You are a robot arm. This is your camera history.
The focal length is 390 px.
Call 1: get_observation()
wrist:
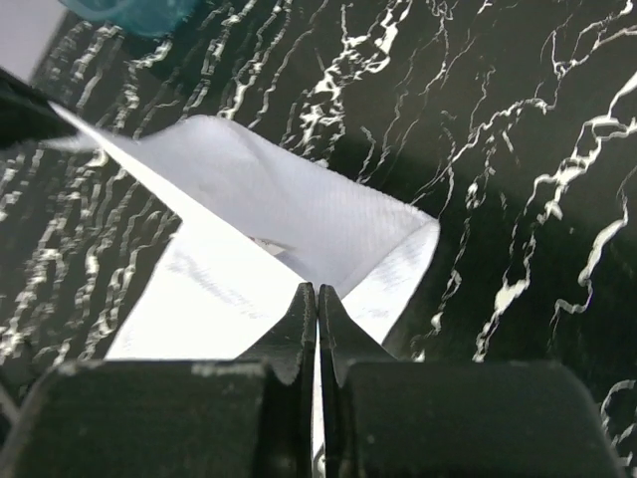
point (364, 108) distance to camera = 351 millimeters
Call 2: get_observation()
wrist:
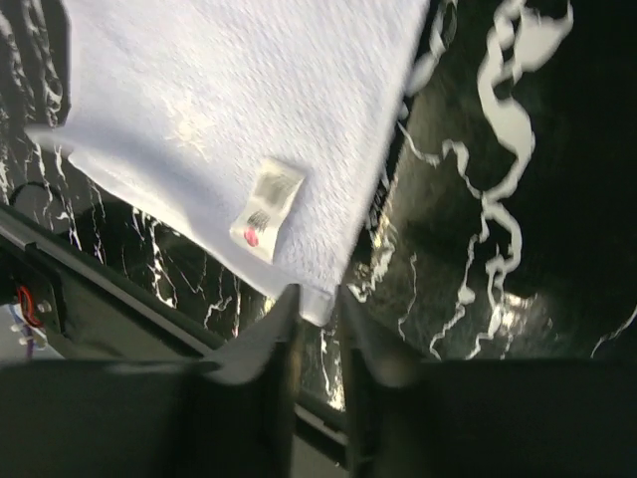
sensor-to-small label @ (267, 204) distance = 206 millimeters
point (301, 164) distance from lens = 191 millimeters
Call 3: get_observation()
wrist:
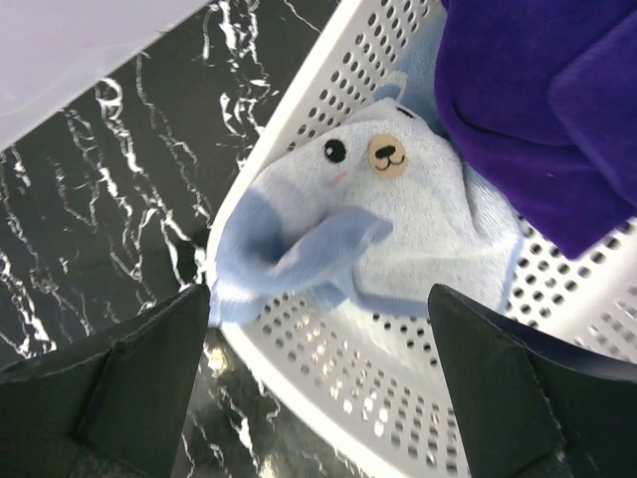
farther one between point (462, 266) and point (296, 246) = point (462, 266)
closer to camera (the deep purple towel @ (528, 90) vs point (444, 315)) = point (444, 315)
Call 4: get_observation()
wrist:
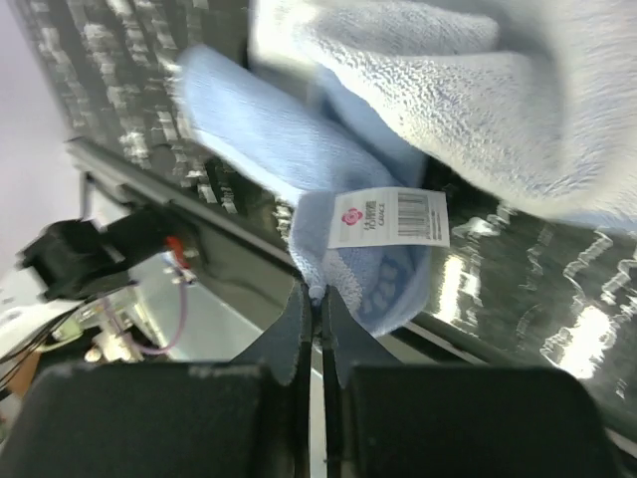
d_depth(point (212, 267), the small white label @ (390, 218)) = 308 millimeters
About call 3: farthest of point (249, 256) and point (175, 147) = point (175, 147)
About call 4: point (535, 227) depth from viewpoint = 182 millimeters
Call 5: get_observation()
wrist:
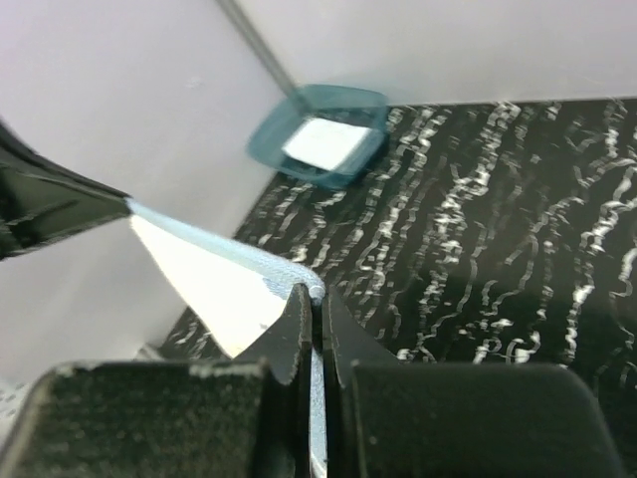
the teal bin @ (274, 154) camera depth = 1001 millimeters
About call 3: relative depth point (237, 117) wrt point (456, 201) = 80 millimeters
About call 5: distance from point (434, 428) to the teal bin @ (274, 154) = 1008 millimeters
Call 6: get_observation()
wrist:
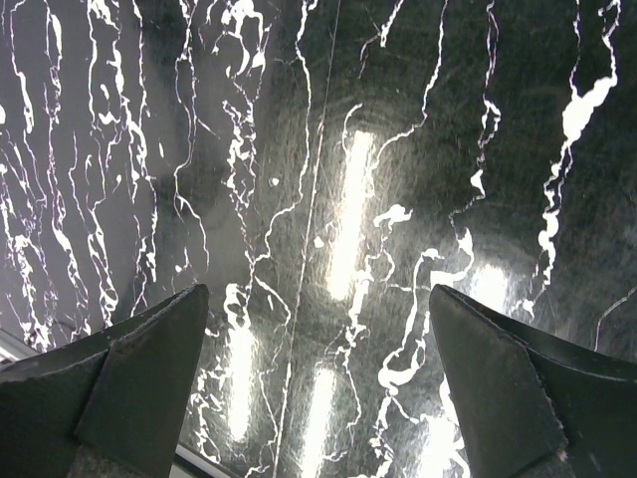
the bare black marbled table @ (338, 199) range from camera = 237 millimeters
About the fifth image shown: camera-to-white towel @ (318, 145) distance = 918 millimeters
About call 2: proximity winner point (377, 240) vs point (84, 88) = point (377, 240)
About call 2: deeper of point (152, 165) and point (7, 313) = point (7, 313)
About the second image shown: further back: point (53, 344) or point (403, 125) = point (53, 344)
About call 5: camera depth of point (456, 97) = 783 millimeters
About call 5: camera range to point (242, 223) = 952 millimeters
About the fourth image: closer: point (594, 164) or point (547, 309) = point (594, 164)
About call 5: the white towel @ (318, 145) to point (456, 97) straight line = 317 millimeters
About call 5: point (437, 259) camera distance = 623 millimeters
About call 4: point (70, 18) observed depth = 419 millimeters
